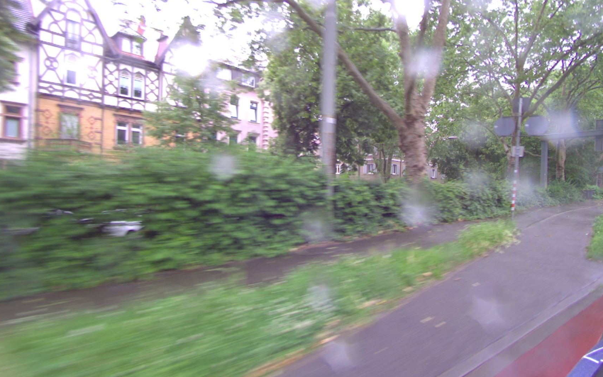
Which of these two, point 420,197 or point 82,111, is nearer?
point 420,197

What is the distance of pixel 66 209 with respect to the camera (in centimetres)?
478

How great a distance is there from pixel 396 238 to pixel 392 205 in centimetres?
149

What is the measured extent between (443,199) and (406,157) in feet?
6.26

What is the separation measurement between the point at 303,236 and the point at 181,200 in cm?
286

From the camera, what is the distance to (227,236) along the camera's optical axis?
6188mm

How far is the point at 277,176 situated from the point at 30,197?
398cm

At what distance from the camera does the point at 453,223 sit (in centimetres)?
1104

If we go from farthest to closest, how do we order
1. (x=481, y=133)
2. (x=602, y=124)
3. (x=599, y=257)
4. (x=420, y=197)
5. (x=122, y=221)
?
(x=481, y=133)
(x=602, y=124)
(x=420, y=197)
(x=599, y=257)
(x=122, y=221)

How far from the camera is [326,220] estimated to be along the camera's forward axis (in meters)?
8.08

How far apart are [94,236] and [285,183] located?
333cm

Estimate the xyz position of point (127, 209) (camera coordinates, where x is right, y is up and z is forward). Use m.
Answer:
(-2.55, -0.30, 5.25)

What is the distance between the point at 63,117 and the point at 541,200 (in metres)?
31.6

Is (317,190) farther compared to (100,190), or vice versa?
(317,190)

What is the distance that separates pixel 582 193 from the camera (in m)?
28.2

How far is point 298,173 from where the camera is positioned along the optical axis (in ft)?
23.7

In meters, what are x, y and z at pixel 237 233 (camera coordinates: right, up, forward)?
(-1.13, -0.76, 6.28)

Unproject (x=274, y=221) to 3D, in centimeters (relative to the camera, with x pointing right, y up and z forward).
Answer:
(-55, -63, 710)

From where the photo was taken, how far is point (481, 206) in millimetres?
13570

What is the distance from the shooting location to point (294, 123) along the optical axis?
2543 centimetres

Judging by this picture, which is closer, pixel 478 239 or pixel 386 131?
pixel 478 239

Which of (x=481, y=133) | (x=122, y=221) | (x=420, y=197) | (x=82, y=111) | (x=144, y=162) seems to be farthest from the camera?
(x=481, y=133)

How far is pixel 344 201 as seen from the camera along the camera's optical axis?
8479 millimetres
